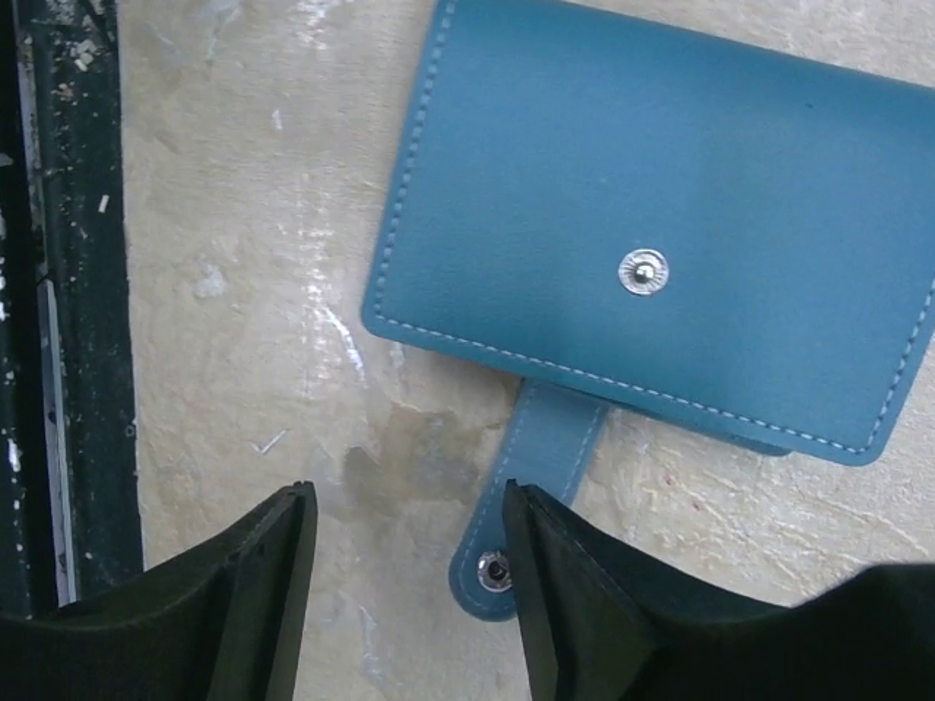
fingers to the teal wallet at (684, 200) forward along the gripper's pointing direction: 2.2 cm.
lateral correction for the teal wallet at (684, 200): Right 5.2 cm.
